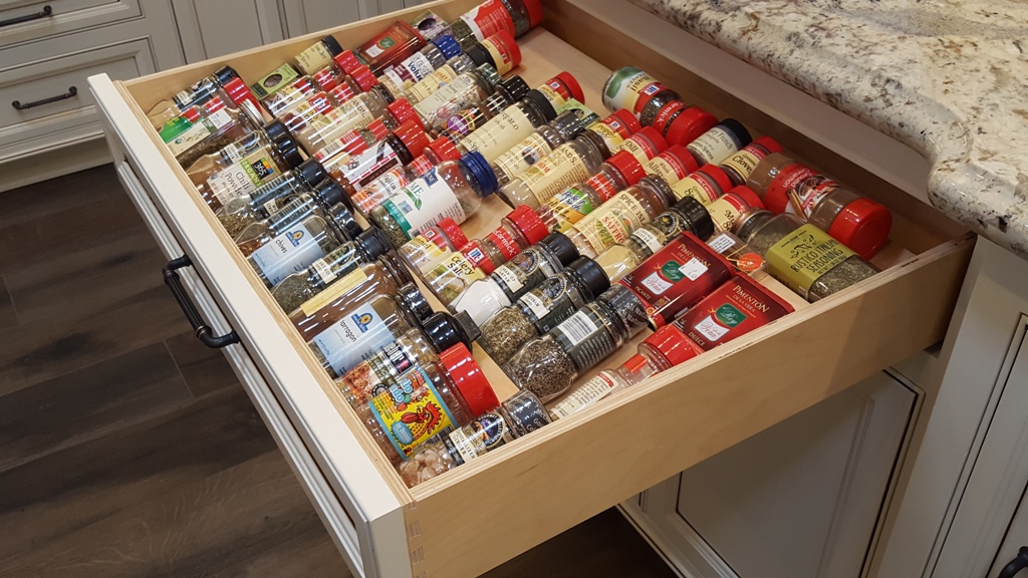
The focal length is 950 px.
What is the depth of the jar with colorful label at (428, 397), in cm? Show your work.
Edges: (370, 434), (480, 369)
True size ~ 10.7 cm
Size in pixels = sqrt((480 - 370)**2 + (434 - 369)**2) = 128 px
Distance = focal length * true size / size in pixels = 950 * 10.7 / 128 = 79.4 cm
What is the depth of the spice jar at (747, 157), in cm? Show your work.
Edges: (728, 177), (775, 140)
True size ~ 6.3 cm
Size in pixels = sqrt((775 - 728)**2 + (177 - 140)**2) = 60 px
Distance = focal length * true size / size in pixels = 950 * 6.3 / 60 = 99.8 cm
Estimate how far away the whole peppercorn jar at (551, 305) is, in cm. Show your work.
Edges: (483, 350), (601, 266)
True size ~ 13.5 cm
Size in pixels = sqrt((601 - 483)**2 + (350 - 266)**2) = 145 px
Distance = focal length * true size / size in pixels = 950 * 13.5 / 145 = 88.4 cm
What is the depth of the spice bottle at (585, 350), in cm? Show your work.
Edges: (519, 388), (637, 296)
True size ~ 13.3 cm
Size in pixels = sqrt((637 - 519)**2 + (388 - 296)**2) = 150 px
Distance = focal length * true size / size in pixels = 950 * 13.3 / 150 = 84.2 cm
